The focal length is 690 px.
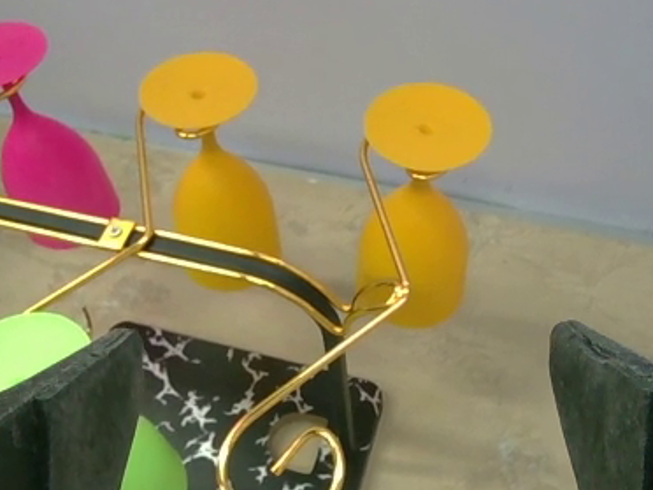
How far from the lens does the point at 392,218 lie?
45.2cm

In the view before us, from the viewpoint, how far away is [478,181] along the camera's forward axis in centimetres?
75.0

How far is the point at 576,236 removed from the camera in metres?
0.72

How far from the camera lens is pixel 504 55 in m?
0.62

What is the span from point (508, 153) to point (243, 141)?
11.83 inches

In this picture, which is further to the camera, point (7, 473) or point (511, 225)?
point (511, 225)

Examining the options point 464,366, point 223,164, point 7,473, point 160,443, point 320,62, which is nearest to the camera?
point 7,473

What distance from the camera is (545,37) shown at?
0.60 metres

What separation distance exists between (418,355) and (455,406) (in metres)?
0.06

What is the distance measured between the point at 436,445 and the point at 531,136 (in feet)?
1.04

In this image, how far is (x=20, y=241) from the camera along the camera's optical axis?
747mm

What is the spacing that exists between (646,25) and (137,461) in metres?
0.51

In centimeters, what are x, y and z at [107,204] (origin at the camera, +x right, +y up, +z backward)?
(-18.5, 3.4, -59.0)

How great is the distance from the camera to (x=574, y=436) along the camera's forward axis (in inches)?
5.21

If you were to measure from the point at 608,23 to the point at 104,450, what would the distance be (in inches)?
22.56

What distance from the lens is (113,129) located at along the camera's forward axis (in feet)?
2.79

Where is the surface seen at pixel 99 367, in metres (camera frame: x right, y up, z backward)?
(-0.040, -0.022, -0.123)

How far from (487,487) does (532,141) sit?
1.110ft

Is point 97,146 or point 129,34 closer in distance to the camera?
point 129,34

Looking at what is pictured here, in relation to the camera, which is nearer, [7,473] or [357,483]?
[7,473]

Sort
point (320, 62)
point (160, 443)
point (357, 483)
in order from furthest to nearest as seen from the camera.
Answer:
1. point (320, 62)
2. point (357, 483)
3. point (160, 443)

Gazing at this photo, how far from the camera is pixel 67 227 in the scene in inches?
15.46

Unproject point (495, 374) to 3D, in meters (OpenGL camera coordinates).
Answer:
(0.156, -0.119, -0.626)
